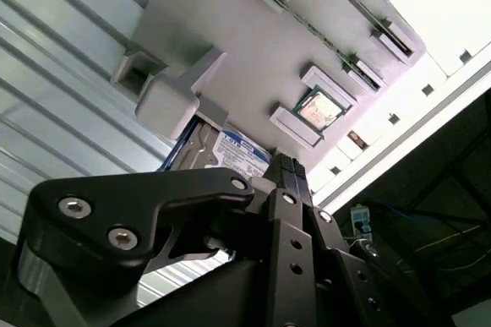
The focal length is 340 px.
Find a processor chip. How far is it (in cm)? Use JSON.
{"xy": [319, 110], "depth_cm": 32.0}
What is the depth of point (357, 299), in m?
0.08
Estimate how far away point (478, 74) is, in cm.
31.0
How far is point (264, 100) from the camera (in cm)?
32.6
